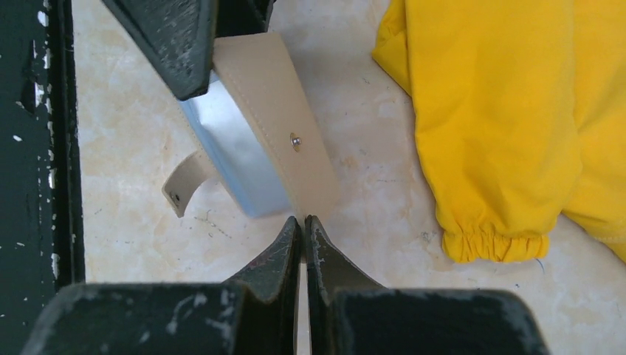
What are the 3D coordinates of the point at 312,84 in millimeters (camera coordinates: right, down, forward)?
(-1, -78, 264)

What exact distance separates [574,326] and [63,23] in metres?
0.489

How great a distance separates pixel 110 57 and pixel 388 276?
0.925 ft

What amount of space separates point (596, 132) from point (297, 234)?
29.2 cm

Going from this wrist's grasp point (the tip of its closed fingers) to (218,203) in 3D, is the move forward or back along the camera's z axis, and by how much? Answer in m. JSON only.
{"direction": "forward", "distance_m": 0.100}

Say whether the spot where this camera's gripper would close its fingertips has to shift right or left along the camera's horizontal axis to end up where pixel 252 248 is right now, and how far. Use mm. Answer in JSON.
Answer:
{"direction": "left", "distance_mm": 43}

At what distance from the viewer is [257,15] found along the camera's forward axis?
0.196 metres

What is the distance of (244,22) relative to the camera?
7.72 inches

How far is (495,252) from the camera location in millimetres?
242

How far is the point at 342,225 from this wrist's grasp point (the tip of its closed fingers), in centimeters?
11.2

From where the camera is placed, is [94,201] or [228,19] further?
[94,201]

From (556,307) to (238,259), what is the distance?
271mm

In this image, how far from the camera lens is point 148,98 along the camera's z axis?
250 millimetres

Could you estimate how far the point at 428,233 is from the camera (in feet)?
0.864

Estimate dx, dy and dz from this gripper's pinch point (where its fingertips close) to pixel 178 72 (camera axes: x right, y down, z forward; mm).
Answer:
(-43, -58, -39)

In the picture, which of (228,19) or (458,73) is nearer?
(228,19)

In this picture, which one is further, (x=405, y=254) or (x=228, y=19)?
(x=405, y=254)

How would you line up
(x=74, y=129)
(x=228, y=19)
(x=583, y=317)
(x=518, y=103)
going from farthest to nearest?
1. (x=583, y=317)
2. (x=74, y=129)
3. (x=518, y=103)
4. (x=228, y=19)

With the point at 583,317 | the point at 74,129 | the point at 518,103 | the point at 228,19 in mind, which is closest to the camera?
the point at 228,19

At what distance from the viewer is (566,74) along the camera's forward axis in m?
0.219

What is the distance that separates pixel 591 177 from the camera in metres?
0.256

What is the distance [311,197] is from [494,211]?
0.164 m

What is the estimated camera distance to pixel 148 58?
0.109 m

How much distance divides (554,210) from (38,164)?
0.385 meters

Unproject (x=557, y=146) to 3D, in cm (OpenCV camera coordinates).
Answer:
(17.6, -2.4, 22.7)

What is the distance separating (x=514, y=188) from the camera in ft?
0.745

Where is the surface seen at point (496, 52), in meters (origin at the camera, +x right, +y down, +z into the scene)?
(0.131, -0.090, 0.225)
